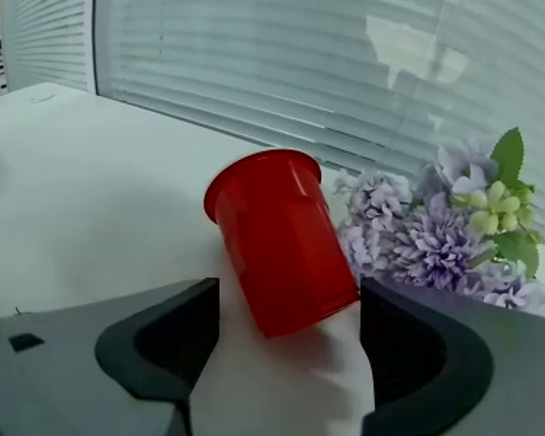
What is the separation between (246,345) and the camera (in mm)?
113

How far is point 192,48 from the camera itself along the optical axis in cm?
23.4

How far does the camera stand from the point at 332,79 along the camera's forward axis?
0.663 ft

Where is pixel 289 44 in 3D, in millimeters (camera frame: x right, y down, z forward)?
(16, -189, 193)

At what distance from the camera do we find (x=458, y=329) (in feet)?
0.144

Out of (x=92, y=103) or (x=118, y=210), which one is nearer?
(x=118, y=210)

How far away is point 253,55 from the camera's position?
215mm

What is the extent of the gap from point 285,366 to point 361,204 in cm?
10.2

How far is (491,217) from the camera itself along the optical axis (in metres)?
0.074

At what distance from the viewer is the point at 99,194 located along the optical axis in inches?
6.55

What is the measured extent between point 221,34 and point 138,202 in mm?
221

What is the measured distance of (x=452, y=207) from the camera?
0.303 feet

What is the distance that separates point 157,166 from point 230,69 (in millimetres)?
153

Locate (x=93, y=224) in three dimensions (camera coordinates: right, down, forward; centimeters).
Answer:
(-13.4, 1.1, 14.5)

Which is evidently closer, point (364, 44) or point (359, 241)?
point (359, 241)

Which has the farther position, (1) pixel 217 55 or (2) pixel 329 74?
(1) pixel 217 55

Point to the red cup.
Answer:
[279, 233]
